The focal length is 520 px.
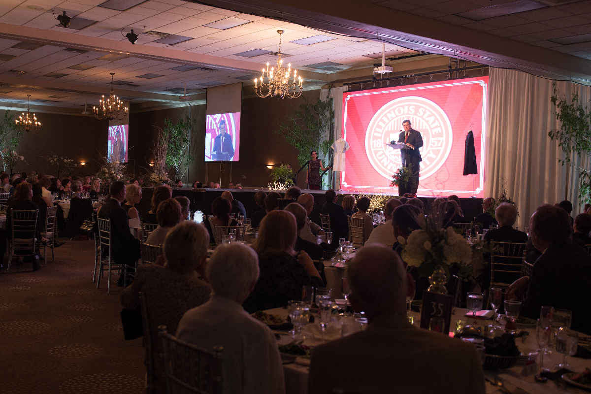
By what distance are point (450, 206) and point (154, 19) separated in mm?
7437

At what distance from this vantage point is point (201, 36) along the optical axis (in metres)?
11.3

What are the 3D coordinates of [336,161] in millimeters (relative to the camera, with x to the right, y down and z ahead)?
(1107, -960, 14242)

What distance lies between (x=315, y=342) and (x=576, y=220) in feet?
12.6

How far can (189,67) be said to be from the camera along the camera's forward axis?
1476 centimetres

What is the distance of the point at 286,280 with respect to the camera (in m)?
3.05

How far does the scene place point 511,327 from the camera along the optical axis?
261 centimetres

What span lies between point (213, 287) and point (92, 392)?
84.6 inches

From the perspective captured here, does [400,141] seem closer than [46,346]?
No

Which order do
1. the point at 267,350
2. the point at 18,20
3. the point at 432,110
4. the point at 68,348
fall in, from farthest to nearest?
the point at 432,110 > the point at 18,20 > the point at 68,348 > the point at 267,350

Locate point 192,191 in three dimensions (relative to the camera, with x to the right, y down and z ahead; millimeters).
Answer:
(-2218, -122, 11234)

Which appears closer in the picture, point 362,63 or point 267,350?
point 267,350

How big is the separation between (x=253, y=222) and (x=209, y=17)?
4.77 metres

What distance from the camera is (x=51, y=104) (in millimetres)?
23734

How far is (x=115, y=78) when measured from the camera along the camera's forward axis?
16797 mm

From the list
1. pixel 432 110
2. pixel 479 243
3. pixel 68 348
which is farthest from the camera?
pixel 432 110

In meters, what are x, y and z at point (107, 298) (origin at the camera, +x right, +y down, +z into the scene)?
(-2.25, 1.21, 6.25)

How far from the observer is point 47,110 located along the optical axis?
24.3 m

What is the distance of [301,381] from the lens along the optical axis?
2.03m

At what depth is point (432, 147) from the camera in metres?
12.6

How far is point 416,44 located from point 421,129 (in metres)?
4.09

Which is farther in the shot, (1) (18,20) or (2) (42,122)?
(2) (42,122)

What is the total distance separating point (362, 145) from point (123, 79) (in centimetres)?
823
